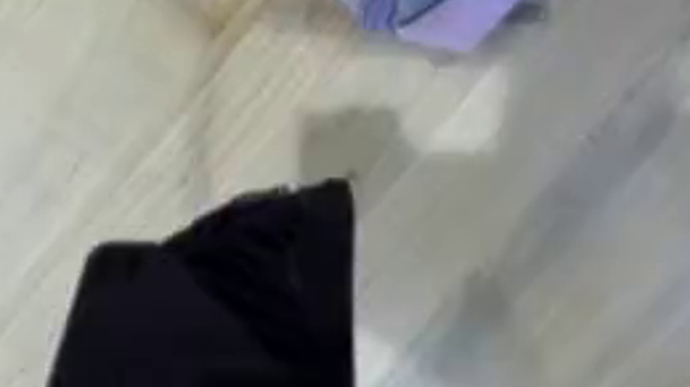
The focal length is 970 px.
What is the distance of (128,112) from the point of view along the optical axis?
392 millimetres

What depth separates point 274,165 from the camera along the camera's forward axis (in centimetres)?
38.8

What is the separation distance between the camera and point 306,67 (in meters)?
0.381

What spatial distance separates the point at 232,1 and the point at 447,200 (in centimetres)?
11.6

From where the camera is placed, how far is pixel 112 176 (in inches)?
15.60

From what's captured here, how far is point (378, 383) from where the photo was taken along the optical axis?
395 millimetres

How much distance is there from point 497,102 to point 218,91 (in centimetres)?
11.1

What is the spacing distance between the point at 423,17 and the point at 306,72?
0.061 meters

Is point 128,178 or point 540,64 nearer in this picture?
point 540,64

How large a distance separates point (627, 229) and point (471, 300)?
0.220 ft

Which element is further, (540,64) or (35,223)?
(35,223)

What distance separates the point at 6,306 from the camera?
1.342ft

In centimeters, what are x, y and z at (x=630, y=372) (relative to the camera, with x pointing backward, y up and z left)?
(-38.2, -7.0, -11.2)

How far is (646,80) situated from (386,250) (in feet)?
0.396

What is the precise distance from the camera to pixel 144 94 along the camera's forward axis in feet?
1.280

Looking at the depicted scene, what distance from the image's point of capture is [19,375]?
1.353 ft

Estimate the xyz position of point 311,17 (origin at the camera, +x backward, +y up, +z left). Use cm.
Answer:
(-37.8, 7.0, 1.3)

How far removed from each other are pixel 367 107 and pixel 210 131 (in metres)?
0.064

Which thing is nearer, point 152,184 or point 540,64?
point 540,64

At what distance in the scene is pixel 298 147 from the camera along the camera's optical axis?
1.265 ft

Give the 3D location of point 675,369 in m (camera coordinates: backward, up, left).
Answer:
(-0.380, -0.068, -0.129)
